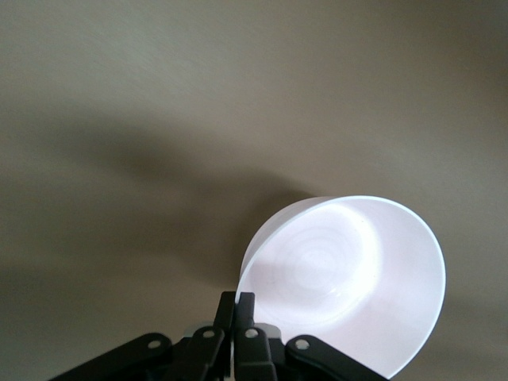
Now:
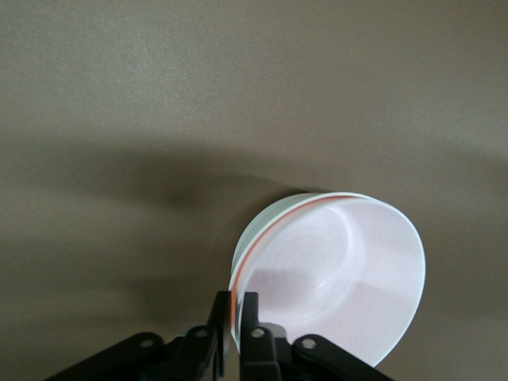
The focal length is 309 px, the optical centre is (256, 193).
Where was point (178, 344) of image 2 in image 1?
on the gripper
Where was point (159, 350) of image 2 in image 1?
on the gripper
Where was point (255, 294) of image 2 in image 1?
on the gripper
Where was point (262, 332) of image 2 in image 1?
on the gripper
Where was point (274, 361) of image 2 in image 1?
on the gripper
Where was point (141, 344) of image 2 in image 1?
on the gripper
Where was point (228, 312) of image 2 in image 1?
on the gripper
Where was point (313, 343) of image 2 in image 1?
on the gripper
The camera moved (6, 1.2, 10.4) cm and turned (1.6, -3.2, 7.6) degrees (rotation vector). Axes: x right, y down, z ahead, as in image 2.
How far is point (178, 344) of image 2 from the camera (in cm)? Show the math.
Match in image 1: it moves with the camera, so can't triangulate
Depth ~ 11.9 cm
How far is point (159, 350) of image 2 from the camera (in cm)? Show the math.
Match in image 1: it moves with the camera, so can't triangulate
Depth ~ 10.8 cm
